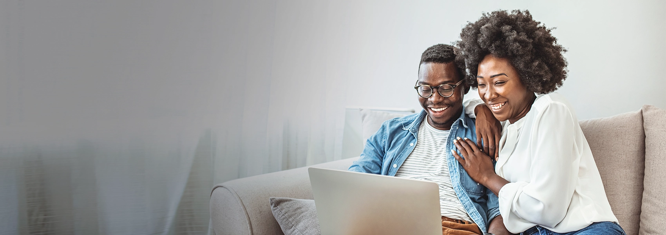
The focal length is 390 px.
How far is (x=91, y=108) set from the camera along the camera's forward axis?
1.36 meters

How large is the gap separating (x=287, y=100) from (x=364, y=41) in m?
0.67

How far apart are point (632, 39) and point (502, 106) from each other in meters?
0.76

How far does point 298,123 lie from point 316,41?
47 cm

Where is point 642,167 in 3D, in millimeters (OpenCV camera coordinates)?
(907, 146, 1152)

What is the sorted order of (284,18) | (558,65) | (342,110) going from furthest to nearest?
(342,110)
(284,18)
(558,65)

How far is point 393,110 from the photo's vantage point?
2.10 m

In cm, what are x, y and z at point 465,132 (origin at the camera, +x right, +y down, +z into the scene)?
(45, 5, 133)

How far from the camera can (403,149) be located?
138 centimetres

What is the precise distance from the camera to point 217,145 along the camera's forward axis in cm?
177

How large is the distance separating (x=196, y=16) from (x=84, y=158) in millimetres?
702

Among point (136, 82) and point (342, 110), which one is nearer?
point (136, 82)

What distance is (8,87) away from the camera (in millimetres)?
1192

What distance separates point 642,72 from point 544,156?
83 centimetres

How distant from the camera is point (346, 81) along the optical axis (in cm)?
237

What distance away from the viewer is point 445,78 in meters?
1.30

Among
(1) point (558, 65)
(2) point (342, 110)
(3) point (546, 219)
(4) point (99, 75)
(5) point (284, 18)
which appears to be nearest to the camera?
(3) point (546, 219)

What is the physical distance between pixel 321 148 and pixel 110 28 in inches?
49.2

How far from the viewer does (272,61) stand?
6.44ft

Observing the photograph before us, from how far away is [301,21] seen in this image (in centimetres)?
209

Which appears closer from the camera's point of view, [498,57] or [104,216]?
[498,57]

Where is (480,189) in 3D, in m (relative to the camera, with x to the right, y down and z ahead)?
(0.46, 0.22, 1.22)

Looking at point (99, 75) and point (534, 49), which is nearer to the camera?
point (534, 49)
